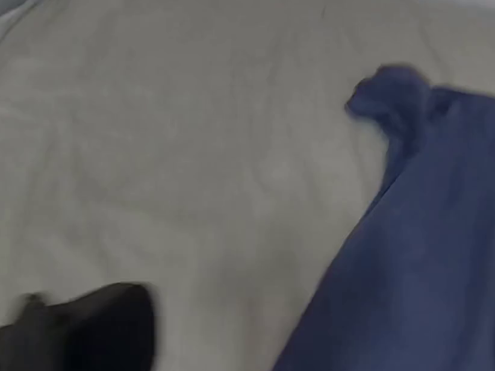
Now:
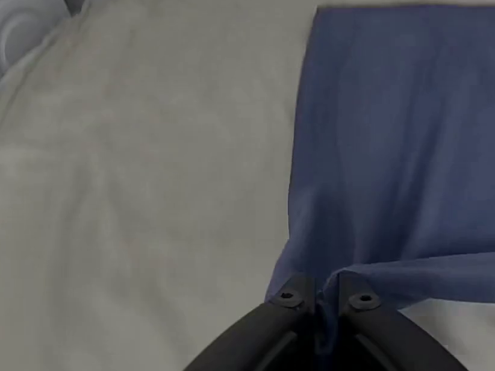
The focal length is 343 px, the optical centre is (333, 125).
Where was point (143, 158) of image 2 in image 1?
[105, 138]
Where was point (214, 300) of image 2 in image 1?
[146, 257]
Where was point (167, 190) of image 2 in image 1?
[122, 168]
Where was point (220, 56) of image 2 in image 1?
[183, 63]
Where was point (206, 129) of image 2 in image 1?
[160, 125]
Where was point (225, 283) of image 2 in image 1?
[157, 246]
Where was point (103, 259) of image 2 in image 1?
[61, 213]
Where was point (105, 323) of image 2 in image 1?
[57, 263]
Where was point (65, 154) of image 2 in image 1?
[37, 119]
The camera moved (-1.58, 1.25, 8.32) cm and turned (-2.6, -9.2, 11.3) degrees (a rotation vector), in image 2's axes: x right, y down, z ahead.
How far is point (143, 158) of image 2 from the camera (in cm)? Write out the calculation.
In image 1: (105, 138)
Lens distortion: too large to triangulate
Depth: about 30.9 cm
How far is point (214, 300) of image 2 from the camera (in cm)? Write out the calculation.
In image 1: (146, 257)
Lens distortion: too large to triangulate
Depth: about 20.1 cm
